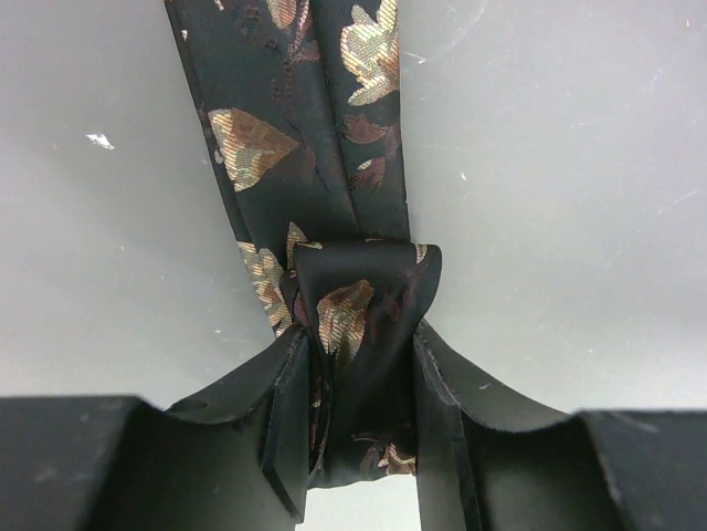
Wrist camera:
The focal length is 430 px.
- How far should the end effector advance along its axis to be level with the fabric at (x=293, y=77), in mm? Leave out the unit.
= 18
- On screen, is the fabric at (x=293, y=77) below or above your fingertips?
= above
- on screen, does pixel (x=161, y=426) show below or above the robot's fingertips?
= below
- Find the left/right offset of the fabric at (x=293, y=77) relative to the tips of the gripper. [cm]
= left 1.7
